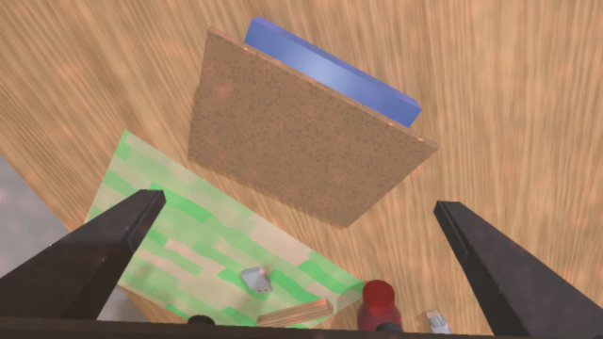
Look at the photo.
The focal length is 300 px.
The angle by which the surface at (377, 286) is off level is 90 deg.
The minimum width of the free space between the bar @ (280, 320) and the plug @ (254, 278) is 0.038 metres.
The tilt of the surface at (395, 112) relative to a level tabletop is 0 deg.
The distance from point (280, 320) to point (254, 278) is 0.073 metres.
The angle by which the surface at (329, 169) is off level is 16 deg.
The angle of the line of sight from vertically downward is 33 deg.
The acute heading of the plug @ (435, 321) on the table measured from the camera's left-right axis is 58 deg.
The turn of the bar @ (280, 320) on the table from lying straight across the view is 32 deg.
